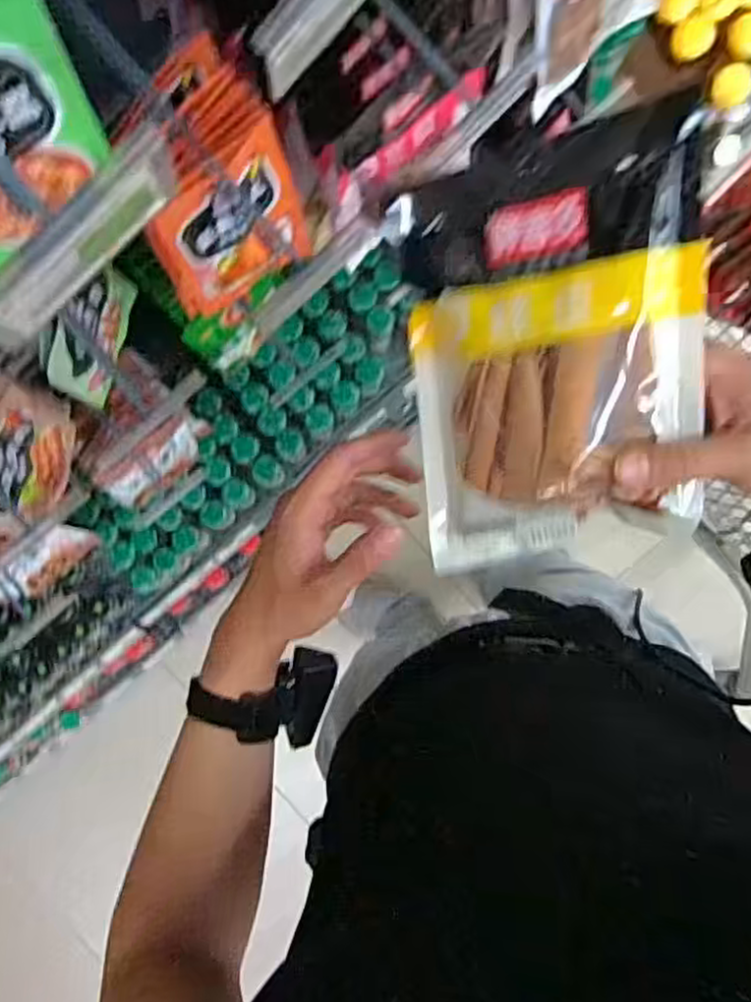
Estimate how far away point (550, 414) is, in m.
0.35
